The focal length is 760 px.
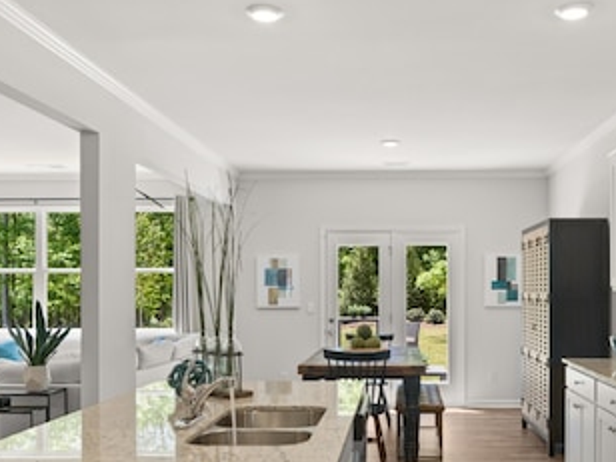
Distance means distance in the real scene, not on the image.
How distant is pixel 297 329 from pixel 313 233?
1.08 m

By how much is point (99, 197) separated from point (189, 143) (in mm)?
2214

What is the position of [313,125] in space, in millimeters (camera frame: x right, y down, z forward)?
(55, -836, 6210)

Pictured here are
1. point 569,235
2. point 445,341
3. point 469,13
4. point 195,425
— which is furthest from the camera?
point 445,341

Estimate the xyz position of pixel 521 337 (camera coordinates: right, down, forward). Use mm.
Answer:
(2348, 1165, 8160)

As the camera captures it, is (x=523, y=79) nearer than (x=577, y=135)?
Yes

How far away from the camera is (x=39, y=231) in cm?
916

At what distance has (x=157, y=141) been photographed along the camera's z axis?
5.98 meters

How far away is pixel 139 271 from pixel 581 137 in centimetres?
512

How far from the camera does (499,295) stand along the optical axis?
8284 mm

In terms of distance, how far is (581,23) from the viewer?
375 centimetres

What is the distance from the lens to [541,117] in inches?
228

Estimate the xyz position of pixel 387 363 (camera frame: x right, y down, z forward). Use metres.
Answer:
(0.58, 0.96, 5.48)

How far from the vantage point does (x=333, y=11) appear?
372 centimetres

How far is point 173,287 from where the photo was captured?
8.92 meters

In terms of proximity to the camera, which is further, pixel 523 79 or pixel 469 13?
pixel 523 79

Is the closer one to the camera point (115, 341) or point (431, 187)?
point (115, 341)

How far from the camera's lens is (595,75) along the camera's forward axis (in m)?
4.66

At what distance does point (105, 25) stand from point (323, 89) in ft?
5.15

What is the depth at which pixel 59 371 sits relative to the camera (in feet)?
21.0

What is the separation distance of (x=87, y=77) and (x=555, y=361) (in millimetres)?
3935

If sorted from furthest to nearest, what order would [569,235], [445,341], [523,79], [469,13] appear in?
[445,341], [569,235], [523,79], [469,13]

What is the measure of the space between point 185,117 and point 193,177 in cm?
116
